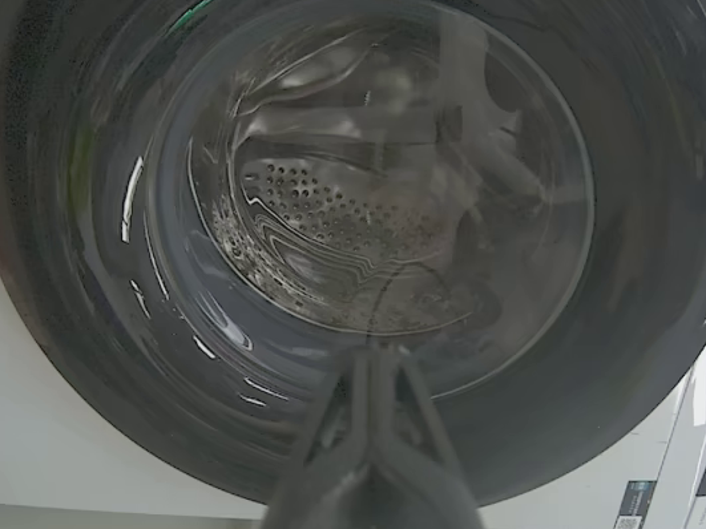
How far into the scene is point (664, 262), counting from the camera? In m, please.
0.419 metres

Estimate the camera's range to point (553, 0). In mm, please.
372 millimetres

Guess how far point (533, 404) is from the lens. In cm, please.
48.8 centimetres

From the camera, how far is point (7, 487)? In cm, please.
62.8 centimetres

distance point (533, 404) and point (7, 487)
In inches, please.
19.9 inches

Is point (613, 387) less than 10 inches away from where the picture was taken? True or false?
false

